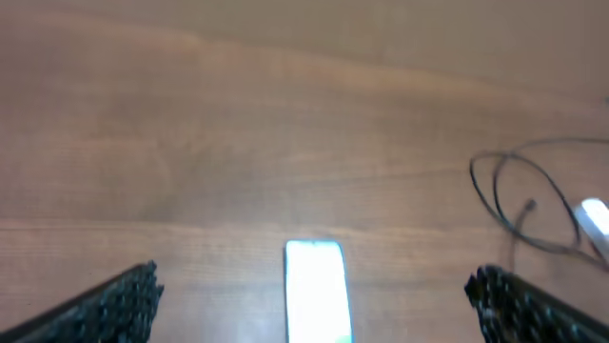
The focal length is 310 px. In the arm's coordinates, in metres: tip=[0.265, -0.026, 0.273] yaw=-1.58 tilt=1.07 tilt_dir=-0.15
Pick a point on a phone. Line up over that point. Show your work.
Phone: at (318, 313)
Going straight down, the gripper lands: below the image
Gap right in the image ≈ 0.092 m
Gap up in the image ≈ 0.040 m
Image right, in the arm's axes = (cos(yaw), sin(yaw)) = (cos(-1.58), sin(-1.58)) = (-0.009, -1.000)
Image up, in the arm's axes = (-sin(yaw), cos(yaw)) = (1.000, -0.009)
Move = gap right × image right + gap up × image up = 0.092 × (-0.009, -1.000) + 0.040 × (1.000, -0.009) = (0.039, -0.092) m
Goal = tip + move = (0.265, -0.026) + (0.039, -0.092) = (0.304, -0.118) m
Length of the move = √(0.039² + (-0.092)²) = 0.100 m
Lined up before the move (within 0.02 m)? 0.100 ≥ 0.02, so no
